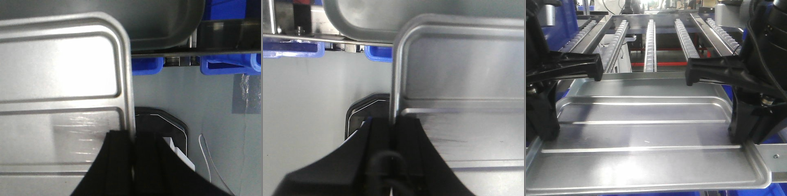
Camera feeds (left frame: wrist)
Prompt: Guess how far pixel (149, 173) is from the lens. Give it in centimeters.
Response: Its depth is about 8.3cm.

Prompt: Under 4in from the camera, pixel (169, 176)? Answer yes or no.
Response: Yes

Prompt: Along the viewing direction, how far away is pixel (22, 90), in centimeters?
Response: I'd say 12.4cm.

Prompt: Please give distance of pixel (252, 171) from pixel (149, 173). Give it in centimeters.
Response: Roughly 120.8cm in a straight line.

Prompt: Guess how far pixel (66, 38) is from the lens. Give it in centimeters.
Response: Approximately 11.3cm.

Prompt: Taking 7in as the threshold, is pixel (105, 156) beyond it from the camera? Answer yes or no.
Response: No

